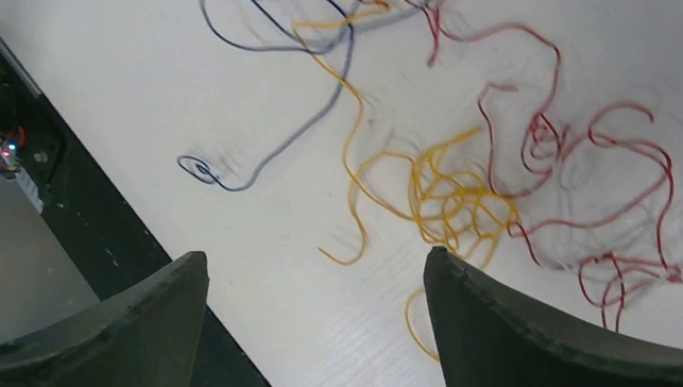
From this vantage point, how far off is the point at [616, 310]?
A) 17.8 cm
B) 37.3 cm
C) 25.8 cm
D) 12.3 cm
C) 25.8 cm
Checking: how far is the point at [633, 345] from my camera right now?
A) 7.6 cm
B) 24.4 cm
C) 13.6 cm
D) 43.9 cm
A) 7.6 cm
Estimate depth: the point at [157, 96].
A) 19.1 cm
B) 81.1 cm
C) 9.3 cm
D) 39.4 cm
D) 39.4 cm
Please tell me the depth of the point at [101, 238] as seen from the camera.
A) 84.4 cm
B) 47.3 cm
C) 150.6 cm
B) 47.3 cm
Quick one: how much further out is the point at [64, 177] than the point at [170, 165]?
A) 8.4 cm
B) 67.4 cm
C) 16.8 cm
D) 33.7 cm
A) 8.4 cm
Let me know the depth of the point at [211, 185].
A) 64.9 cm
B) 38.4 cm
B) 38.4 cm
